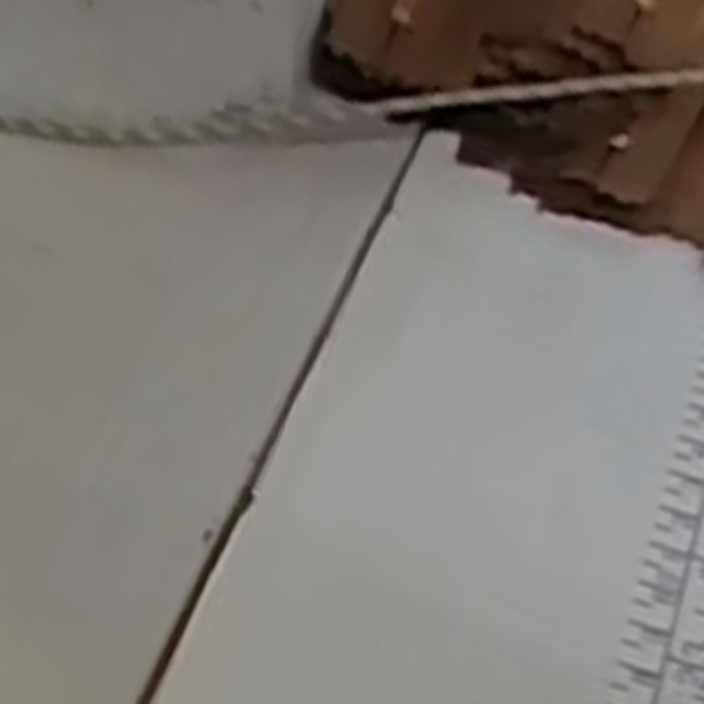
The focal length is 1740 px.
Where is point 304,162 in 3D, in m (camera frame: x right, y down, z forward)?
(-0.011, -0.043, 0.398)

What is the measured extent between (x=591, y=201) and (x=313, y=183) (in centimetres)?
6.2

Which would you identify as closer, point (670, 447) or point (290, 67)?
point (670, 447)

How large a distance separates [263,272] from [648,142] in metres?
0.099

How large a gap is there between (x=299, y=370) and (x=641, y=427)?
0.227ft

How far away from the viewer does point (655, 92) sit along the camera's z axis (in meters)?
0.416

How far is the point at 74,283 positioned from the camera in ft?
1.189

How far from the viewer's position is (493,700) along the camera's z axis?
30.3 cm

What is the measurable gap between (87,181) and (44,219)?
0.015 meters

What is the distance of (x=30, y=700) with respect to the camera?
29.2cm

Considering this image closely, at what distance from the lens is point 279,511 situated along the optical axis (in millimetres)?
325

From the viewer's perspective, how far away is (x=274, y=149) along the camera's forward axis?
0.398 metres

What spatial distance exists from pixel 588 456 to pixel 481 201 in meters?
0.079

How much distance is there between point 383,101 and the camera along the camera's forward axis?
40.5 centimetres

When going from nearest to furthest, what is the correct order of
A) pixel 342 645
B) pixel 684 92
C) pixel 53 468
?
1. pixel 342 645
2. pixel 53 468
3. pixel 684 92

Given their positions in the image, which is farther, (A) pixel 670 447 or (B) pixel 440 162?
(B) pixel 440 162

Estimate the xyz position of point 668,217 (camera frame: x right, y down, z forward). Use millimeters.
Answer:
(70, -30, 396)

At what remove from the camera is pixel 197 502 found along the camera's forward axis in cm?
32.7

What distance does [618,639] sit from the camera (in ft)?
1.036

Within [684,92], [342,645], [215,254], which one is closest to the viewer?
[342,645]

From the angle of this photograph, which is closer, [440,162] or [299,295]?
[299,295]

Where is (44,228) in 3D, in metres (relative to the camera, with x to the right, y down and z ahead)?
(-0.067, -0.027, 0.374)
